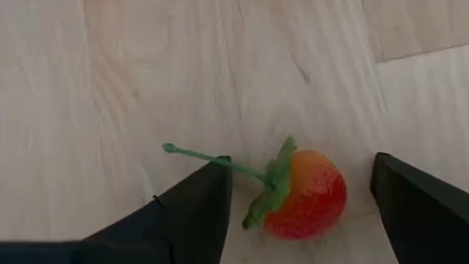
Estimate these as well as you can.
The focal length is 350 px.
Seen in the photo, is the strawberry at column 297, row 206 positioned left or right of the green stem at column 171, row 149?
right

Compared to the green stem at column 171, row 149, which way vertically is the strawberry at column 297, row 206 in the image, down or up?
down

